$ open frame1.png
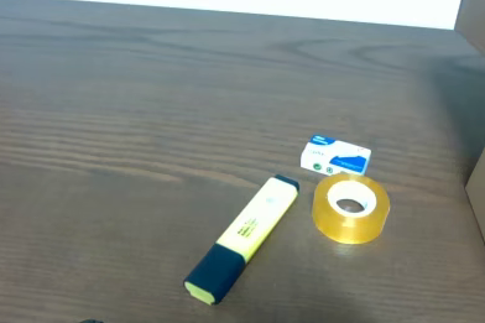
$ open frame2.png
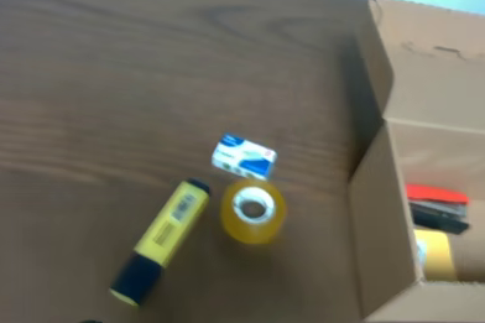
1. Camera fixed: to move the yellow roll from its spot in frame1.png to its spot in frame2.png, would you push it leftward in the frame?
Yes.
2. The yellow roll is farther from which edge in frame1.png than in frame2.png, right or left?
Left.
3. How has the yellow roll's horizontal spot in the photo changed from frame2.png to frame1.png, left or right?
Right.
